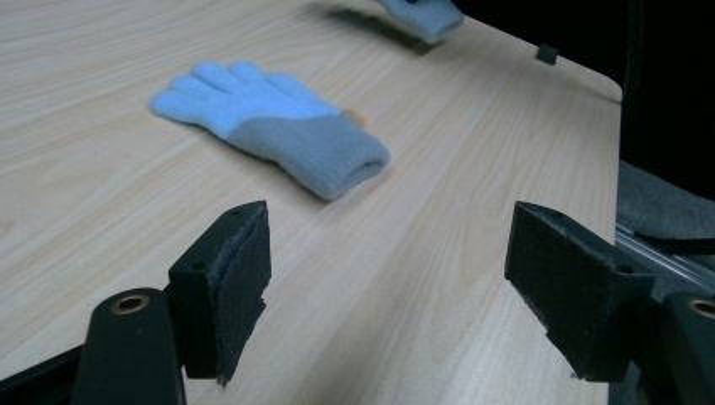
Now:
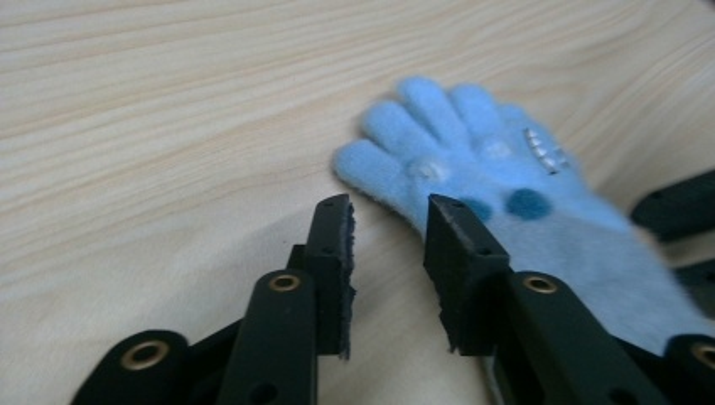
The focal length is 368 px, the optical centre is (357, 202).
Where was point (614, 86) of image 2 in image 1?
[354, 49]
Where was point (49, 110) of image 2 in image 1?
out of view
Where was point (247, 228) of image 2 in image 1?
[94, 154]
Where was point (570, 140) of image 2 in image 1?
[325, 79]
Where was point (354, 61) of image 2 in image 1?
[161, 59]
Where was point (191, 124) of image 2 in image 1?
[34, 108]
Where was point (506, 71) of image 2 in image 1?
[276, 51]
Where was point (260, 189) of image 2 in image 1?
[100, 134]
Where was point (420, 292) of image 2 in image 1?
[228, 165]
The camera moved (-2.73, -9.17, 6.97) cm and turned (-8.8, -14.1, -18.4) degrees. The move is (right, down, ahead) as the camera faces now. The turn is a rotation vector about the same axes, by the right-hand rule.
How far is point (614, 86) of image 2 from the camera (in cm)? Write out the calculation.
Same point in image 1: (354, 49)
Lens distortion: small
Without the rotation = (354, 49) rotated by (8.8, 14.1, 18.4) degrees = (514, -8)
Shift in x = 514 − 614 = -100 px
Pixels from centre = 514 − 357 = 157 px
Depth = (focal length × move right − pixels from centre × move ahead) / shift = (368 × (-2.73) − 157 × 6.97) / (-100) = (-1004.64 − 1094.29) / (-100) = -2098.93 / (-100) = 21.0 cm
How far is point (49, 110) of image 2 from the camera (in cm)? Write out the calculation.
Same point in image 1: out of view, so can't triangulate
Depth by eye ≈ 12.8 cm
